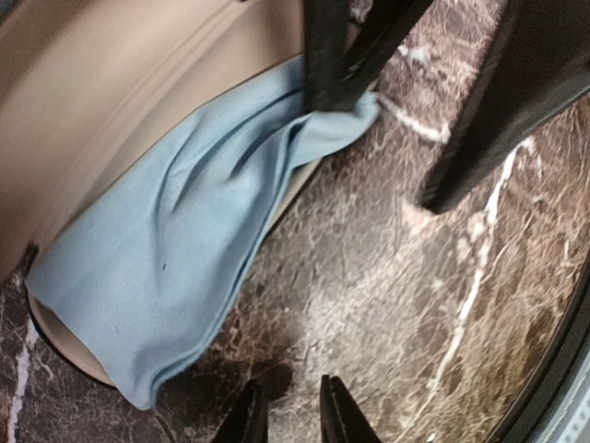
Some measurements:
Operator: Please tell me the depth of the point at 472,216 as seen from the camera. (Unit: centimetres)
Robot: around 12.6 cm
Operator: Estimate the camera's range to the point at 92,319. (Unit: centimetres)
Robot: around 8.9 cm
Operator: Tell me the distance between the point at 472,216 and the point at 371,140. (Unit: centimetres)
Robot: around 5.8 cm
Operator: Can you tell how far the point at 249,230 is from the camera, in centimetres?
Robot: around 9.4 cm
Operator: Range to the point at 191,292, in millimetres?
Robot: around 93 mm
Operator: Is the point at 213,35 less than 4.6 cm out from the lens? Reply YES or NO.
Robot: NO
